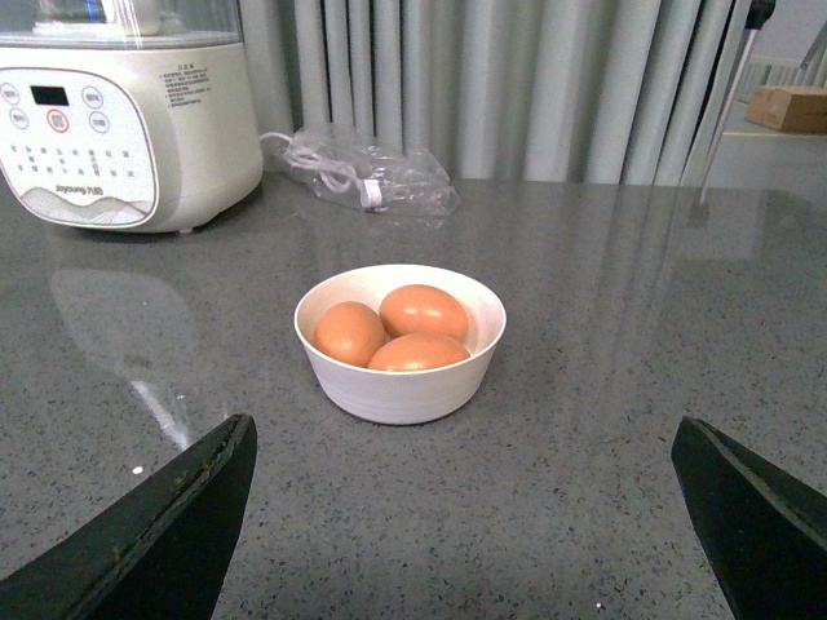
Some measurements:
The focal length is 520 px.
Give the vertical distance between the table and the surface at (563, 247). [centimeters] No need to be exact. 0
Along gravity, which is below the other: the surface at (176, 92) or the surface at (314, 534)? surface at (314, 534)
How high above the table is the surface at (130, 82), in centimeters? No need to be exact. 15
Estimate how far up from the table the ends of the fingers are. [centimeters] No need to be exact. 13
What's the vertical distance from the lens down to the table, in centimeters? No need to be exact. 20
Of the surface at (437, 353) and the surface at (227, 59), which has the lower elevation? surface at (437, 353)
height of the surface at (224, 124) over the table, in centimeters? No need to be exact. 10
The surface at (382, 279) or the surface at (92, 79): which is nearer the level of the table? surface at (382, 279)
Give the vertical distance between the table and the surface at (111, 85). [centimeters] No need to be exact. 14
